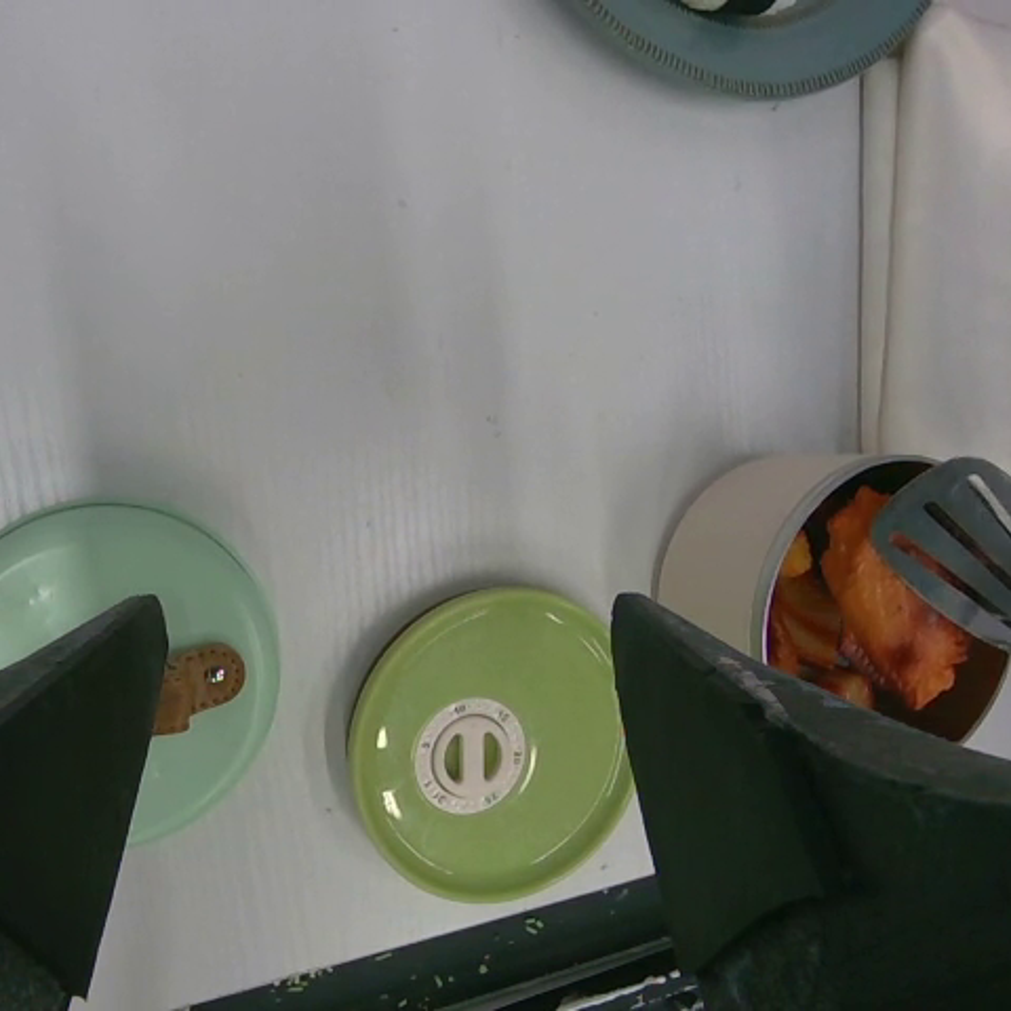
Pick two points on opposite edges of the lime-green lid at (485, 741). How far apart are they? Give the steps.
Real size ~ 11.4 cm
Opposite edges: (463, 596), (510, 898)
Size in the image = sqrt((510 - 463)**2 + (898 - 596)**2) = 306 px
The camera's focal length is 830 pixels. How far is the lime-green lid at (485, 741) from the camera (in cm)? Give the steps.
Depth = focal length * real size / size in the image = 830 * 11.4 / 306 = 30.9 cm
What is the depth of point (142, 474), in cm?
26.3
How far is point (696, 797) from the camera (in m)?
0.11
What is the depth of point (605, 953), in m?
0.35
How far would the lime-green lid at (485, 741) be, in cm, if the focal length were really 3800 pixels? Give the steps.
Depth = focal length * real size / size in the image = 3800 * 11.4 / 306 = 141.6 cm
